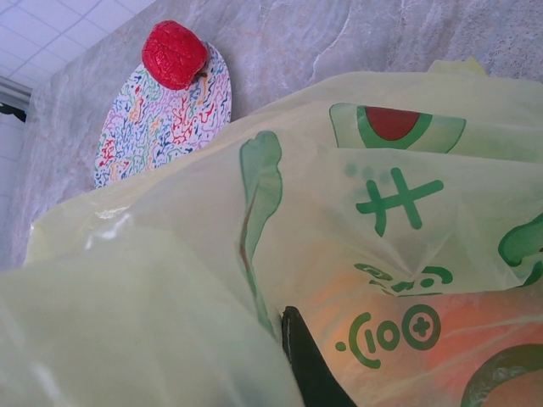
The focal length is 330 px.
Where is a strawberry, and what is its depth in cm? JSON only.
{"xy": [174, 52], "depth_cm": 33.5}
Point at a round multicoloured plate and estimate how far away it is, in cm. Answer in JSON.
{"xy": [153, 127], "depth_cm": 41.4}
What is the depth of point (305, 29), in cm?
31.1
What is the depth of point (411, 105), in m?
0.212
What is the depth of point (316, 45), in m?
0.300
